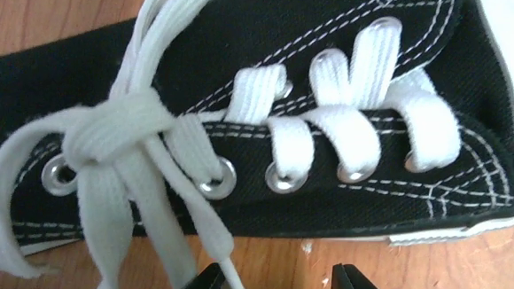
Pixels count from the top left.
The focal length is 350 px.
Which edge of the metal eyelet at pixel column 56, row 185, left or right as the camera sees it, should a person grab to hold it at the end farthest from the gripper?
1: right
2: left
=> 2
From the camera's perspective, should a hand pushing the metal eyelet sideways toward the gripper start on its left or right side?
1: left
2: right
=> 1
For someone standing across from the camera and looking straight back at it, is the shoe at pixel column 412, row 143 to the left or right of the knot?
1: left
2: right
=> 1
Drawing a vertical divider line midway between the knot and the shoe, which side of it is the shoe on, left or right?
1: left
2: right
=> 2
